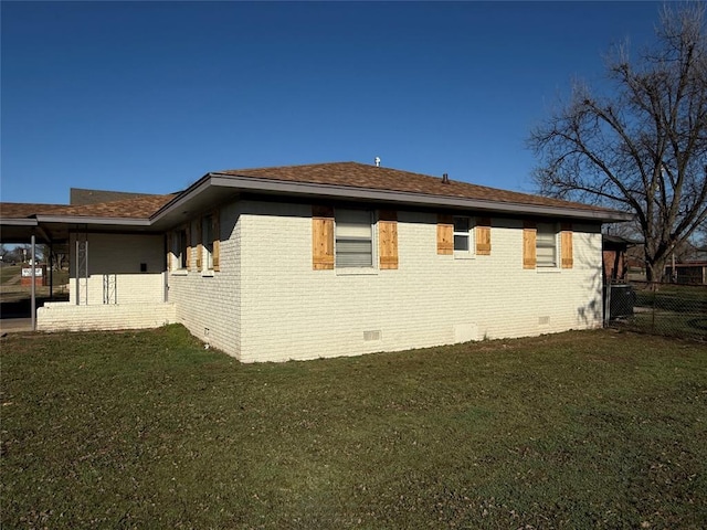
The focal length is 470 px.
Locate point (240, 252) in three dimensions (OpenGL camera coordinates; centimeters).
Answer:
(-185, 21, -775)

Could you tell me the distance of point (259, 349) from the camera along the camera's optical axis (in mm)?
7840

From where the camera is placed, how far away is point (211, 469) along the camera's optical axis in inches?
148

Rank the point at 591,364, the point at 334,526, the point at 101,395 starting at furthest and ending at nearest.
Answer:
the point at 591,364 → the point at 101,395 → the point at 334,526

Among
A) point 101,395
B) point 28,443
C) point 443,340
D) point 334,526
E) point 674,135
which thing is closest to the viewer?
point 334,526

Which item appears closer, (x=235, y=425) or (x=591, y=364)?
(x=235, y=425)

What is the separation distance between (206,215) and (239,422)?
6047 mm

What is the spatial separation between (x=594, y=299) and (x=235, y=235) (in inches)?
376

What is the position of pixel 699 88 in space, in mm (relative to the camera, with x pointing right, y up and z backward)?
(16026, 8154, -21953)

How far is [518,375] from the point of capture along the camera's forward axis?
23.0ft

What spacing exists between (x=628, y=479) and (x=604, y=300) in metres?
10.5

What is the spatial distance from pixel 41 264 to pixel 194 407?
50.3 meters

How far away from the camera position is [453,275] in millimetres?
9953

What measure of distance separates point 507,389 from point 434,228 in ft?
14.0

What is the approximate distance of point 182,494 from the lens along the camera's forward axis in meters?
3.36

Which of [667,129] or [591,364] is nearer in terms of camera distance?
[591,364]

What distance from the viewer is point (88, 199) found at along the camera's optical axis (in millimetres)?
23297

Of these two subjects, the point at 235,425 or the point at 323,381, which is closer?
the point at 235,425

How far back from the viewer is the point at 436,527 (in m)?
2.97

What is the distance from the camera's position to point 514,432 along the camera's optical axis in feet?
15.2

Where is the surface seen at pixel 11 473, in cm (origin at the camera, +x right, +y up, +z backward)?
(-267, -163, -371)

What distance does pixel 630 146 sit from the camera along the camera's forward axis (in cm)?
2553

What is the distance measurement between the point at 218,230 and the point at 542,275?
297 inches
